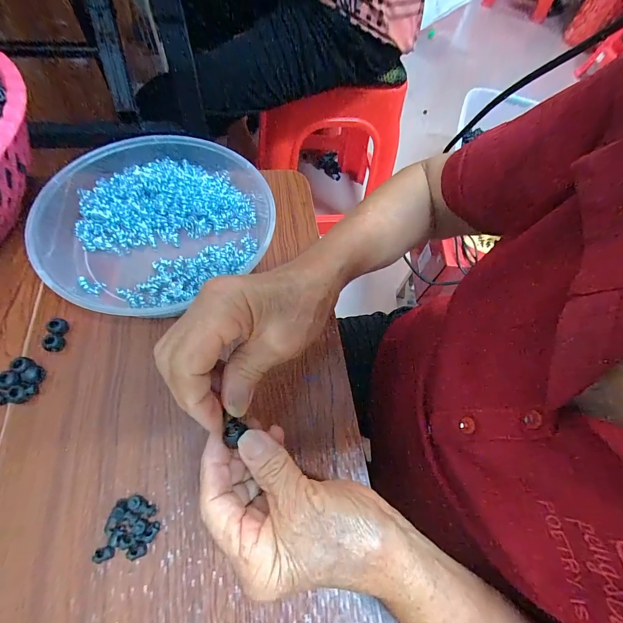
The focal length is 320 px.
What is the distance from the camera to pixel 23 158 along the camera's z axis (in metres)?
0.299

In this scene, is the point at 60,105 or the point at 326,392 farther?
the point at 60,105

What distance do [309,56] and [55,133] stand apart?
42.3 cm

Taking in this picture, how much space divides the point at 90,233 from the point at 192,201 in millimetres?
112

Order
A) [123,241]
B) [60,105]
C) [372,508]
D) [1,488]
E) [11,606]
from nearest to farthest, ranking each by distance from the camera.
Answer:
1. [372,508]
2. [11,606]
3. [1,488]
4. [123,241]
5. [60,105]

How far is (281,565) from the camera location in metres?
0.152

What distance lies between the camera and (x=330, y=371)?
0.961 ft

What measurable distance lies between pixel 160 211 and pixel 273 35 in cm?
35.9

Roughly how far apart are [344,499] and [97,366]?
24.4 cm

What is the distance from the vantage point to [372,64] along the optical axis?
62.0cm

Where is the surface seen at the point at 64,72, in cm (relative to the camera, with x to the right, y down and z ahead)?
(-35.3, -34.0, 45.4)

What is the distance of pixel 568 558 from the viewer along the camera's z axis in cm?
17.2

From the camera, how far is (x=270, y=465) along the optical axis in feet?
0.592

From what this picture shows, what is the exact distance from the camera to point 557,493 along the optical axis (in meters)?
0.181

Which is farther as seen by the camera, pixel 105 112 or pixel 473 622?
pixel 105 112

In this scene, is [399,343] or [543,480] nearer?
[543,480]

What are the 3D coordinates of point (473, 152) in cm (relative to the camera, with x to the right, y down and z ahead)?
(13.3, -13.0, 26.6)

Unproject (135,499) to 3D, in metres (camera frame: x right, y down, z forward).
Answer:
(-0.130, 0.138, 0.227)

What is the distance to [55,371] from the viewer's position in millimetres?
276

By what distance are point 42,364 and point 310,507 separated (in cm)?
27.1

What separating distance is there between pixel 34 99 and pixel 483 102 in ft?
4.916

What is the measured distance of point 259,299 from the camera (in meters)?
0.167

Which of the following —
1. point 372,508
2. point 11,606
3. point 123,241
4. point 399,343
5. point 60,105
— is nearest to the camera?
point 372,508
